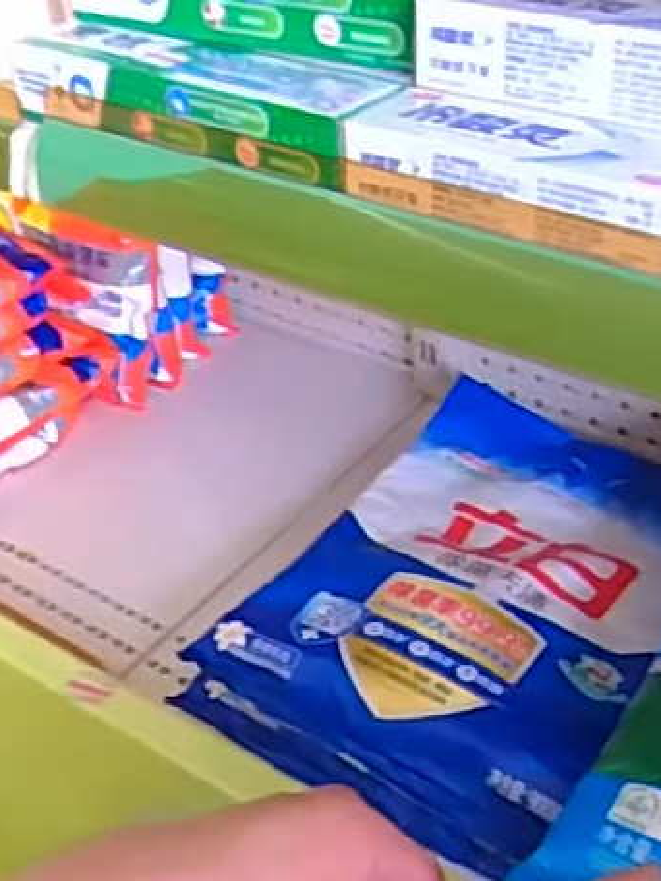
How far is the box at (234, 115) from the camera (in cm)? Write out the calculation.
Edge pixels: (22, 39), (385, 97)
Actual size ≈ 16.0 cm
Size in pixels = sqrt((385 - 22)^2 + (97 - 39)^2) = 368 px
Focal length ≈ 1100 px
Distance = focal length * actual size / size in pixels = 1100 * 16.0 / 368 = 47.8 cm
